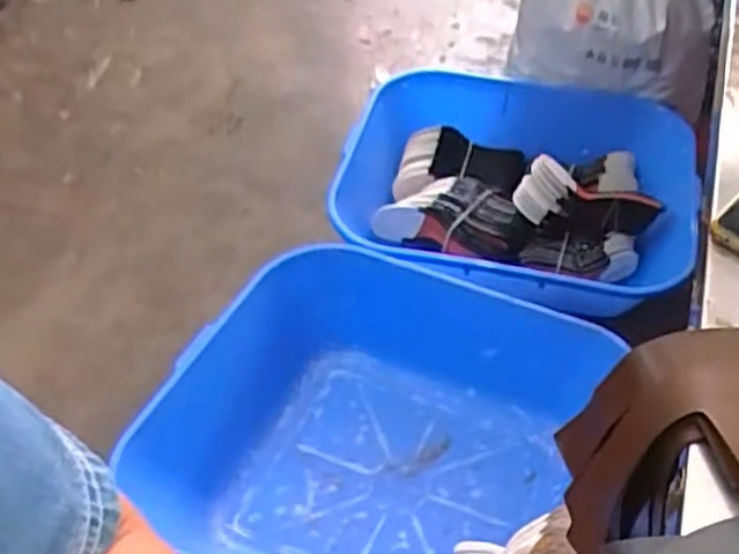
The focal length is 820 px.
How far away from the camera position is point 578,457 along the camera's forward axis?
505 millimetres

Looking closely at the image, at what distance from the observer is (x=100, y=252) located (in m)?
1.491

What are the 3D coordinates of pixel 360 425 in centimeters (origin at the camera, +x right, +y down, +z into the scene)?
(-0.8, 22.7, 126.1)

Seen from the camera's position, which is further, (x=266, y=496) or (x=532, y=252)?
(x=532, y=252)

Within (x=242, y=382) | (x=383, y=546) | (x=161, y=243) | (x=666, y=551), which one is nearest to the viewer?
(x=666, y=551)

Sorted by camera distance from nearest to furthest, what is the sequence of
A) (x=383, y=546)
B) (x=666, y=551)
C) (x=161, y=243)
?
1. (x=666, y=551)
2. (x=383, y=546)
3. (x=161, y=243)

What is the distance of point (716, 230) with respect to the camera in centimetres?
50.0

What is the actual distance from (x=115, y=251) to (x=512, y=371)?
0.706 meters

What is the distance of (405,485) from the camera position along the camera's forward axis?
1.182 m

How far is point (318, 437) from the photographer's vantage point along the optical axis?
125.3 centimetres

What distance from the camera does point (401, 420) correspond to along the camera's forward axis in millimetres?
1296

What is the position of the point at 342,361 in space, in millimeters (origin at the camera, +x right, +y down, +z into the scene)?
(-36, 137, 1339)

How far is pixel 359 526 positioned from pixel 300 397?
0.247 m

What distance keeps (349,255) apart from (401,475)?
344 mm

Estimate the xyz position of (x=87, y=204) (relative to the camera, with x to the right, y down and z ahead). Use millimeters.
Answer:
(-501, -131, 1619)

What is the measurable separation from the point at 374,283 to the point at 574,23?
63.8 centimetres

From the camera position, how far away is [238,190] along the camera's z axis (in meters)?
1.608

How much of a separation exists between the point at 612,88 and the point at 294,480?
93.2 cm

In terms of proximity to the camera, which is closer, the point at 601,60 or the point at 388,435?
the point at 388,435

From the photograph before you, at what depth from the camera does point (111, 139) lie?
1737 mm

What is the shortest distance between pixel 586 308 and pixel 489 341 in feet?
0.533

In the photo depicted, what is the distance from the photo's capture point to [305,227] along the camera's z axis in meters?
1.596
